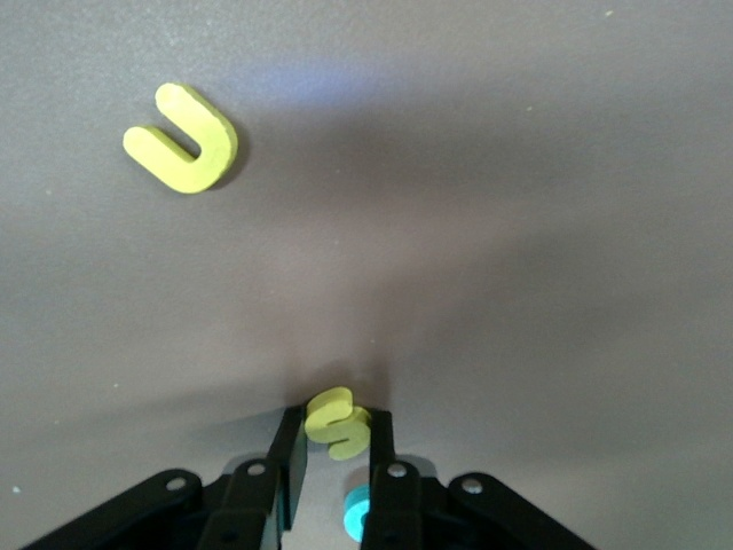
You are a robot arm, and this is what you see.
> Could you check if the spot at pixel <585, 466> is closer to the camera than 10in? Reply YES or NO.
YES
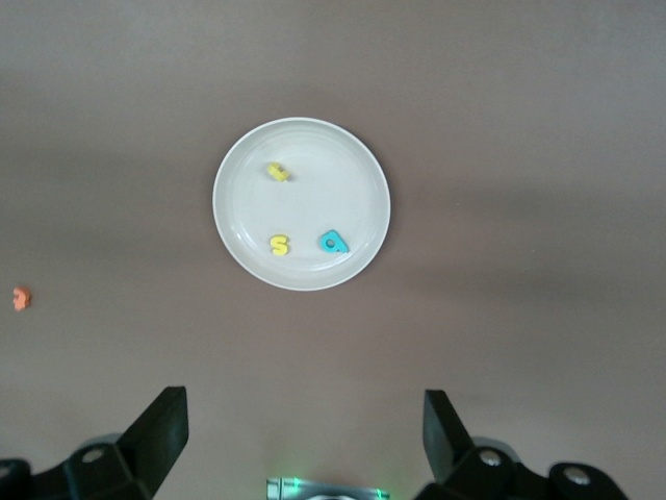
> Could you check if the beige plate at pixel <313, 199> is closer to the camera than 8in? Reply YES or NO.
NO
